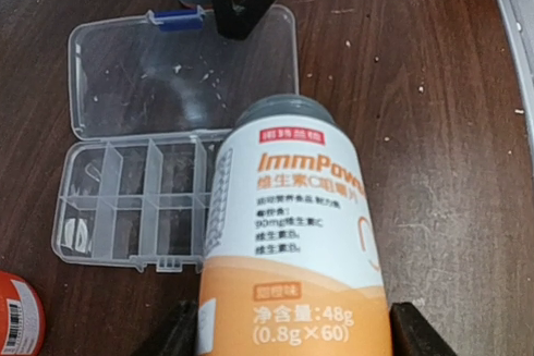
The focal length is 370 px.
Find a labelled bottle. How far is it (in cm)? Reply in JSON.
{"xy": [294, 310], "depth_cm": 7.0}
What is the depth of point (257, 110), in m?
0.120
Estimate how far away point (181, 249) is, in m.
0.165
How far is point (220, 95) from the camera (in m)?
0.200
